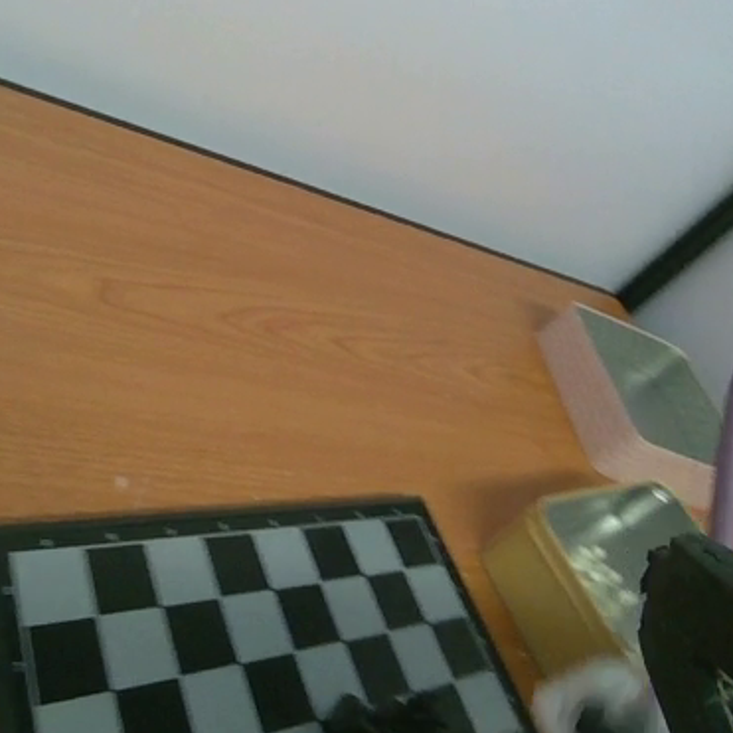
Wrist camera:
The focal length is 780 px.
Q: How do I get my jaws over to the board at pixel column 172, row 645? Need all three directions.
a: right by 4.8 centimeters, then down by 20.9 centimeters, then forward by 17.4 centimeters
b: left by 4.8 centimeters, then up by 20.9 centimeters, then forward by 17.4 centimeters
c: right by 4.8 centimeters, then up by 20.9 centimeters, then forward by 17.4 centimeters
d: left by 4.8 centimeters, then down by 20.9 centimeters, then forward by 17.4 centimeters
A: d: left by 4.8 centimeters, then down by 20.9 centimeters, then forward by 17.4 centimeters
